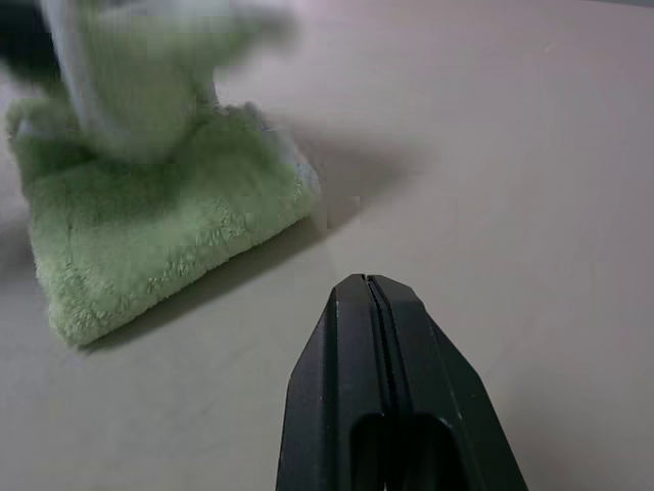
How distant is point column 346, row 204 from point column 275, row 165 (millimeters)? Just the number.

45

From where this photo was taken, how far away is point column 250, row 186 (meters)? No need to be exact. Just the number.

0.19

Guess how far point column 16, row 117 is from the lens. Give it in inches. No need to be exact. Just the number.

8

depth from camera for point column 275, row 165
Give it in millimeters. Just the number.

194

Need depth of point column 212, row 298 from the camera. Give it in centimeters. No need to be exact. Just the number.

19

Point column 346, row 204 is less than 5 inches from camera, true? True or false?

False.

